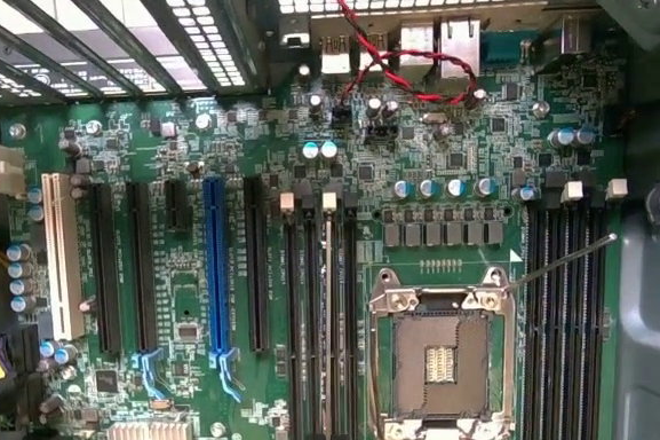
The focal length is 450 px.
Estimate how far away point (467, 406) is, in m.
0.24
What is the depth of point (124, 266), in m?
0.24
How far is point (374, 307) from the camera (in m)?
0.23
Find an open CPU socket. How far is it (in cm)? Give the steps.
Pixel: (439, 361)
Edge pixels: (371, 365), (514, 365)
Size in the image = 514 - 371 = 143 px
Real size: about 7.5 cm
Depth = focal length * real size / size in the image = 450 * 7.5 / 143 = 23.6 cm
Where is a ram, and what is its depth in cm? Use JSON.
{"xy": [328, 331], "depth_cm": 23.9}
